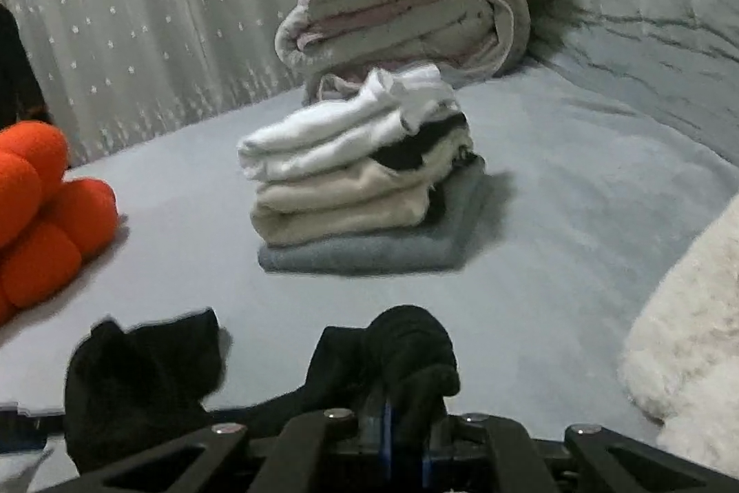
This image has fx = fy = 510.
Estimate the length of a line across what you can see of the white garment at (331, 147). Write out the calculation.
Real size ≈ 20.2 cm
Edge pixels: (245, 175), (458, 107)
Size in pixels = √((458 − 245)² + (175 − 107)²) = 224 px
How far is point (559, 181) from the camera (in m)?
0.467
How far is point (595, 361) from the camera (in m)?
0.276
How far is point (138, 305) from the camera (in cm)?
48.9
